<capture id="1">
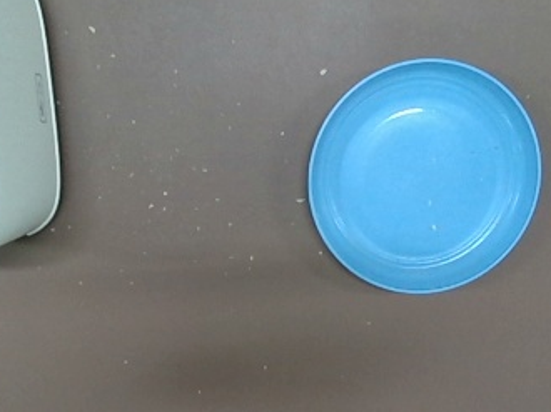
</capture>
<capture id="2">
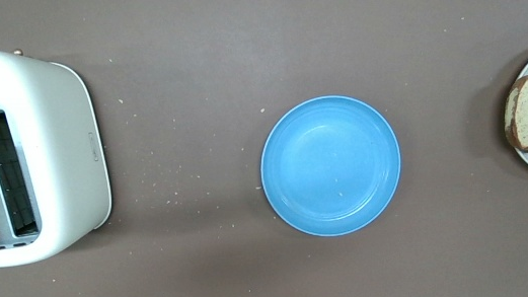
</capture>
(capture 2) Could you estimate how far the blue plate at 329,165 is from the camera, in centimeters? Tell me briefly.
It's roughly 57.0 cm from the lens.

